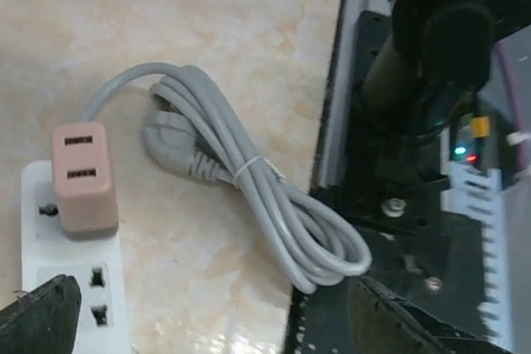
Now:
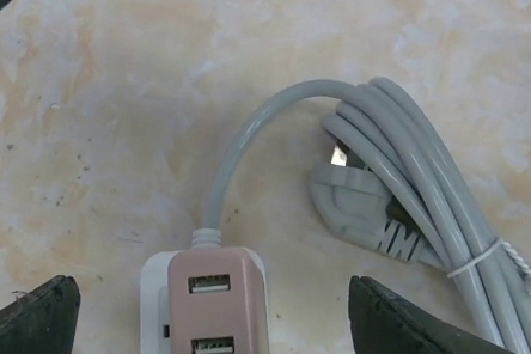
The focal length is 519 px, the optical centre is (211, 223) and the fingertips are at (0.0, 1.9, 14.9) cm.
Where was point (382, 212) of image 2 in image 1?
[191, 145]
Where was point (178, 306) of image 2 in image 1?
[58, 155]
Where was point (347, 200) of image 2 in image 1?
[168, 136]
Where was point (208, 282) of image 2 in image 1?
[77, 141]
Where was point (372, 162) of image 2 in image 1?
[185, 110]
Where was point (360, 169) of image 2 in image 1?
[177, 113]
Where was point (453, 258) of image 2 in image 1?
[235, 165]
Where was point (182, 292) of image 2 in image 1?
[60, 146]
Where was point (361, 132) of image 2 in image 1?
[177, 93]
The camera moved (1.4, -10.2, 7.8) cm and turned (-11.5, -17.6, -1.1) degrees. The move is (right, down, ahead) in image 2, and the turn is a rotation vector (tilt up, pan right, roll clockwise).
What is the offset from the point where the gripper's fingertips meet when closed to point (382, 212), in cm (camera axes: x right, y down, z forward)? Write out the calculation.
Match in image 1: (191, 145)
Lens distortion: small
Corrected for the turn = (191, 145) rotated by (11.5, 17.6, 1.1) degrees = (361, 29)
Shift in y = 29 − 212 = -183 px
Pixels from centre = 29 − 223 = -194 px
Depth = (focal length × move down − pixels from centre × move ahead) / shift = (519 × (-10.2) − (-194) × 7.8) / (-183) = (-5293.8 − (-1513.2)) / (-183) = -3780.6 / (-183) = 20.7 cm
Right of the camera = (x − centre x) × depth / focal length = (382 − 211) × 20.7 / 519 = 6.8 cm
Down from the camera = (y − centre y) × depth / focal length = (212 − 223) × 20.7 / 519 = -0.4 cm
From the fingertips = (right, down, depth) − fingertips = (6.8, -0.4, 20.7) − (0.0, 1.9, 14.9) = (6.8, -2.3, 5.8) cm
Would closing now pinch that exact spot? no
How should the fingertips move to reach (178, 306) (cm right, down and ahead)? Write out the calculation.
Match in image 1: (58, 155)
Lens distortion: small
Corrected for the turn = (58, 155) rotated by (11.5, 17.6, 1.1) degrees = (221, 48)
Shift in y = 48 − 306 = -258 px
Pixels from centre = 48 − 223 = -175 px
Depth = (focal length × move down − pixels from centre × move ahead) / shift = (519 × (-10.2) − (-175) × 7.8) / (-258) = (-5293.8 − (-1365)) / (-258) = -3928.8 / (-258) = 15.2 cm
Right of the camera = (x − centre x) × depth / focal length = (178 − 211) × 15.2 / 519 = -1.0 cm
Down from the camera = (y − centre y) × depth / focal length = (306 − 223) × 15.2 / 519 = 2.4 cm
From the fingertips = (right, down, depth) − fingertips = (-1.0, 2.4, 15.2) − (0.0, 1.9, 14.9) = (-1.0, 0.5, 0.3) cm
Would closing now pinch that exact spot? yes
